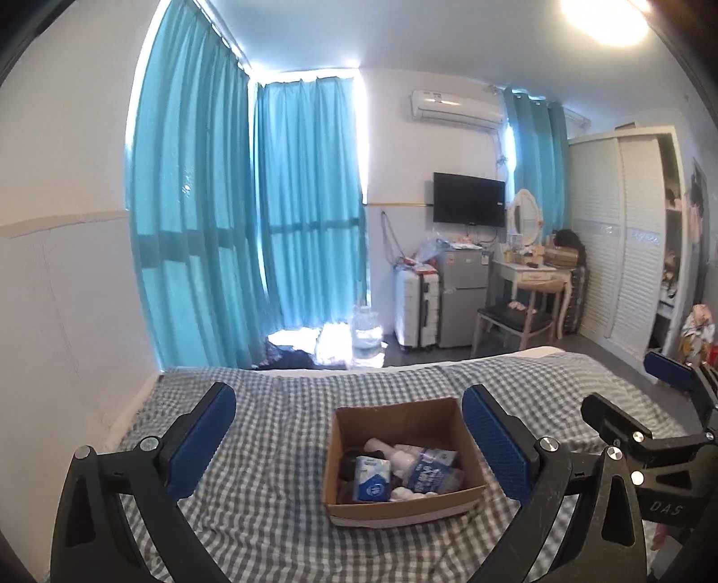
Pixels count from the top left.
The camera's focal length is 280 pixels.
Which is nearest the camera out of the grey-and-white checked bedspread located at x=278, y=485 and the spot at x=580, y=337?
Answer: the grey-and-white checked bedspread located at x=278, y=485
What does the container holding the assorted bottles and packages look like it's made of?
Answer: Brown cardboard
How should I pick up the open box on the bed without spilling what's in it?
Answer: Support it underneath and keep it level.
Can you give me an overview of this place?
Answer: It's a bedroom with a checked bed in front and tall turquoise curtains drawn over bright windows. Along the far side are a white suitcase, a small fridge, a wall-mounted TV, an air conditioner and a dressing table with a mirror. A white wardrobe stands partly open on the right, and an open box of bottles and packages sits on the bed.
Am I right that the spot at x=480, y=211 is closer to the camera than the spot at x=235, y=356, or not?
Answer: no
